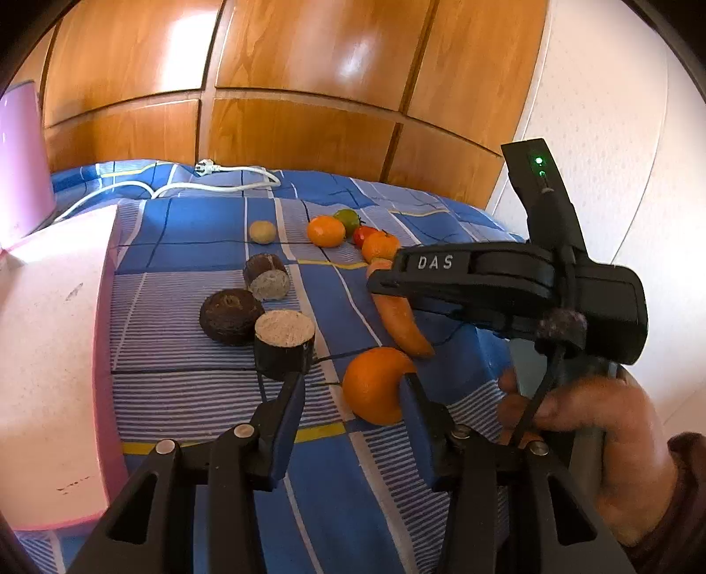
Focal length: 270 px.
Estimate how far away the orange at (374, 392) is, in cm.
13.5
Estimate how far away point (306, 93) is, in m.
0.375
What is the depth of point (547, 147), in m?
0.093
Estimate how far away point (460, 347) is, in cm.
19.1
